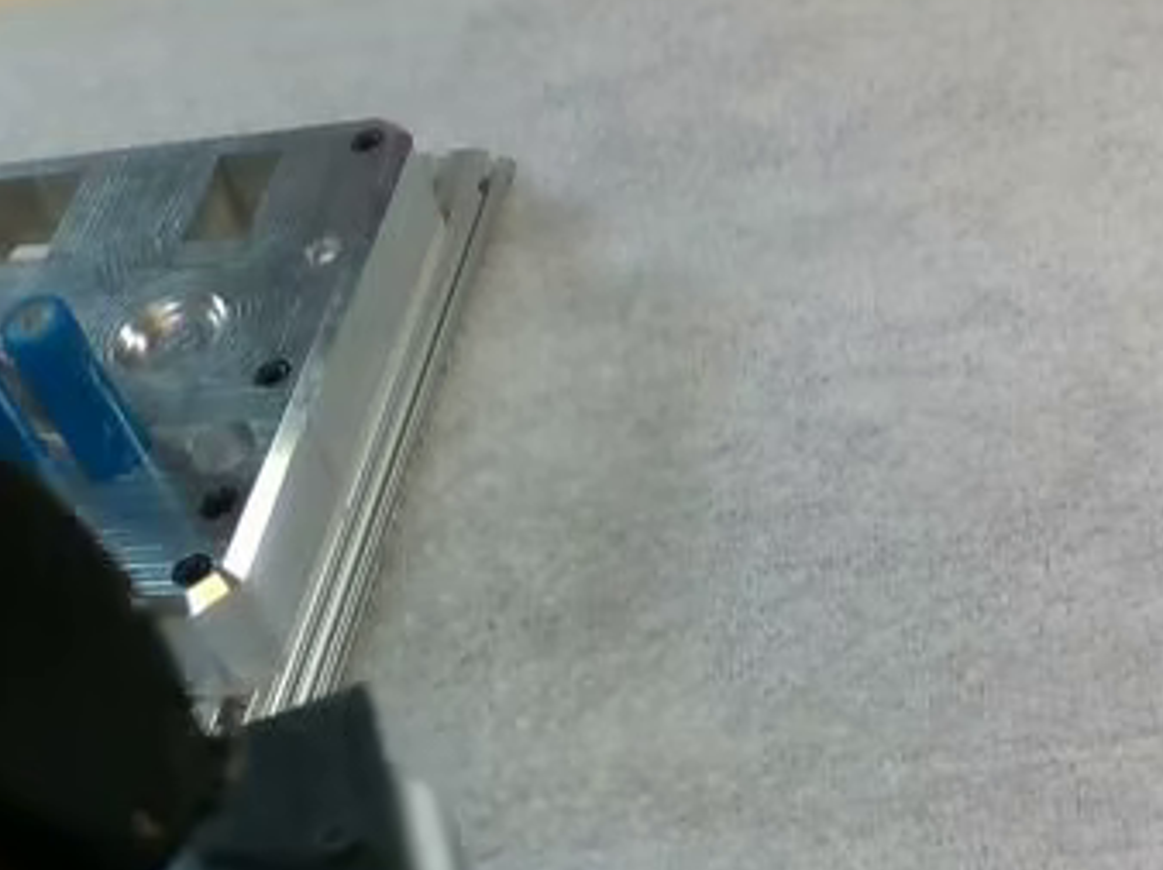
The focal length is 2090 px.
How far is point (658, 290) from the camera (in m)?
0.595
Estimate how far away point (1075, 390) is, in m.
0.520
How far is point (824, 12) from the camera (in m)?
0.655
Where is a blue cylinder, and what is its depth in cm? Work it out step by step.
Position in the image: (43, 338)
Opposite edges: (22, 304), (124, 472)
Size in pixels = sqrt((124 - 22)^2 + (472 - 304)^2) = 197 px
Physical size ≈ 4.8 cm
Distance from the camera = focal length * physical size / size in pixels = 2090 * 4.8 / 197 = 50.9 cm
